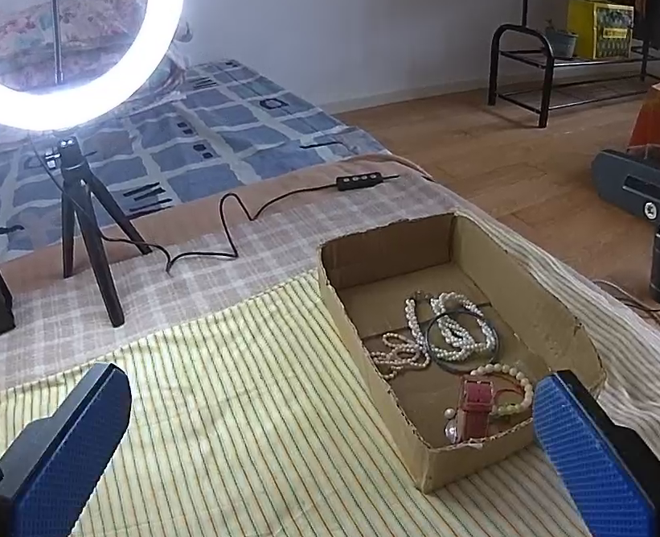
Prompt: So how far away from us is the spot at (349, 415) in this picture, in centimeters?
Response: 40.1cm

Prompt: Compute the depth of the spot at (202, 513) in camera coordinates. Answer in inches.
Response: 12.9in

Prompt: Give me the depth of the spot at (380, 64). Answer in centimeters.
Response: 195.7cm

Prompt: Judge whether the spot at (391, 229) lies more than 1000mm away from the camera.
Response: no

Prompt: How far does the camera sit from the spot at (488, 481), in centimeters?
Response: 34.0cm

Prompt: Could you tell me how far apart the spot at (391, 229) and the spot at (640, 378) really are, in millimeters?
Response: 300mm

